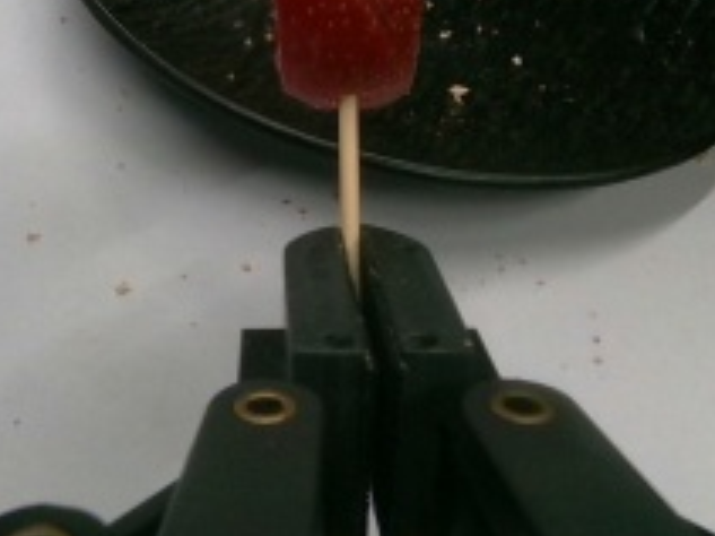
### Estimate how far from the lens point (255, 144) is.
18.3 centimeters

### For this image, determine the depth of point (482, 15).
22.1 centimeters

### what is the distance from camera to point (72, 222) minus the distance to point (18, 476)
3.3 centimeters

